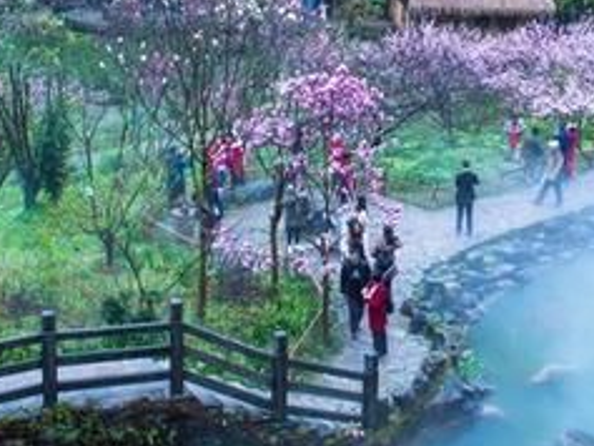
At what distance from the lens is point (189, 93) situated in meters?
16.7

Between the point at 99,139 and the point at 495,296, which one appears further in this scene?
the point at 99,139

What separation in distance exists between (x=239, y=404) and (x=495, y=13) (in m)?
26.4

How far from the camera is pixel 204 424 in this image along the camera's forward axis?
13.5 metres

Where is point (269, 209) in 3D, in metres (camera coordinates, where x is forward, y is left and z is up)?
(22.65, 0.52, 0.30)

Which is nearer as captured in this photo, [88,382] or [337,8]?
[88,382]

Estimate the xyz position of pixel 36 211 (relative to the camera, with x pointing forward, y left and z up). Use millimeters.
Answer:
(21782, 4867, 257)

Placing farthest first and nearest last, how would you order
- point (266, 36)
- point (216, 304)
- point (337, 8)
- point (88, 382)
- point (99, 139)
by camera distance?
point (337, 8) → point (99, 139) → point (266, 36) → point (216, 304) → point (88, 382)

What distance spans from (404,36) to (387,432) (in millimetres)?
18970

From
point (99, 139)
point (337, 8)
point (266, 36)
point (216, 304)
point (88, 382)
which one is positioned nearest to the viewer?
point (88, 382)

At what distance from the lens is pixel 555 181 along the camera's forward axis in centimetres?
2400

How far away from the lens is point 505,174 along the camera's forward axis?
25.8 m

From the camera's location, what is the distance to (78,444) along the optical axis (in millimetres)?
13114

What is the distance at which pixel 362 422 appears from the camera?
14.0 m

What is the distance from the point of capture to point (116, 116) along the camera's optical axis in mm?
29478

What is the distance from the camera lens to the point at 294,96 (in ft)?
59.3

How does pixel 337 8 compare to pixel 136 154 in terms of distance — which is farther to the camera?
pixel 337 8

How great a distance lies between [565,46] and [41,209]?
16.4 m

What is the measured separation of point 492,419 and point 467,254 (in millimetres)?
5771

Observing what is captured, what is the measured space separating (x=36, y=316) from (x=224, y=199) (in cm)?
651

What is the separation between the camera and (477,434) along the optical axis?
15661mm

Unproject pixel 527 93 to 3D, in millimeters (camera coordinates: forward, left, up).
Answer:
(28459, -6075, 3389)

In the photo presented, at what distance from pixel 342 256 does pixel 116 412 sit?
18.4 feet
